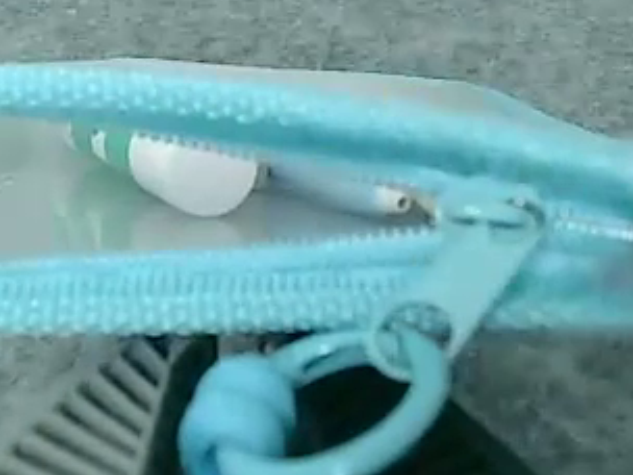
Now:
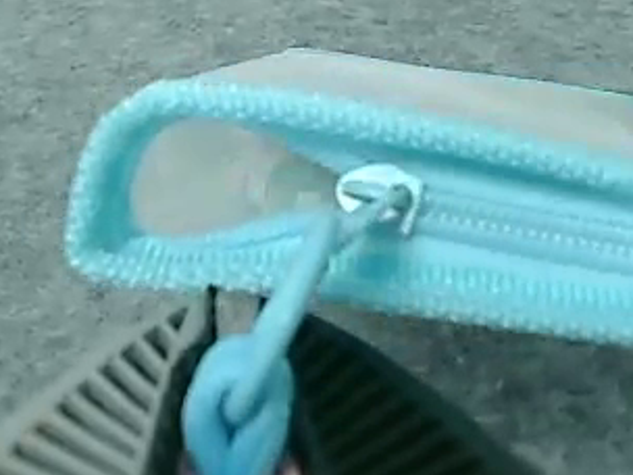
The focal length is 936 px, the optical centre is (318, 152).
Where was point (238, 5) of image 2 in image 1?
out of view
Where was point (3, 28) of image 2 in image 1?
out of view
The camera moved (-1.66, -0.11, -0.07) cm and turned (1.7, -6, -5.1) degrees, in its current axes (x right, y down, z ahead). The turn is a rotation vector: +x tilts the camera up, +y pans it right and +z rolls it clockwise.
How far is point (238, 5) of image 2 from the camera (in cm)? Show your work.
In image 1: out of view, so can't triangulate
Estimated depth ≈ 38.7 cm
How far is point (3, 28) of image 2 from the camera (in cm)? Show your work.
In image 1: out of view, so can't triangulate
Estimated depth ≈ 38.4 cm
